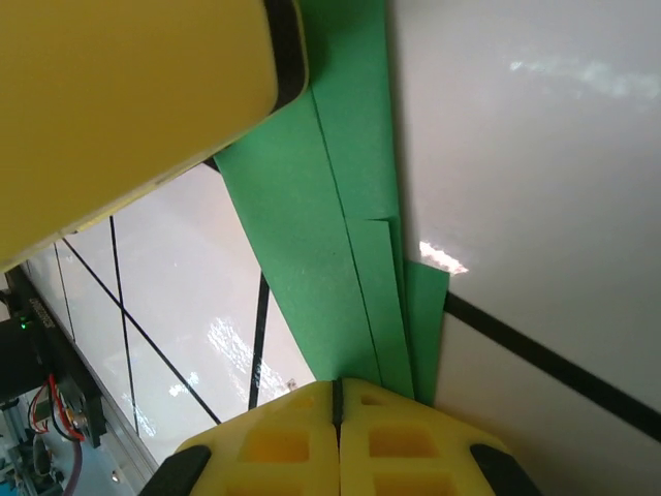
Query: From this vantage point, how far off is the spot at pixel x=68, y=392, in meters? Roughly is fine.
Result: 0.32m
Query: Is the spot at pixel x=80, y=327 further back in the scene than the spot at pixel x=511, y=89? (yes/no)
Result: yes
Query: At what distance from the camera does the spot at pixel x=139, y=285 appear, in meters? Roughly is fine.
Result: 0.17m
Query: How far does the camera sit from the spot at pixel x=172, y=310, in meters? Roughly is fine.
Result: 0.15m
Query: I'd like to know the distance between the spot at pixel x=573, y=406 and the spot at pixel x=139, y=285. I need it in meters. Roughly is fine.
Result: 0.16m
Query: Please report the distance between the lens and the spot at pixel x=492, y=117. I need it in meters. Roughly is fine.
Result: 0.06m
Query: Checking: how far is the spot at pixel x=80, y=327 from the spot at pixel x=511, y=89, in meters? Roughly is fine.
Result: 0.30m
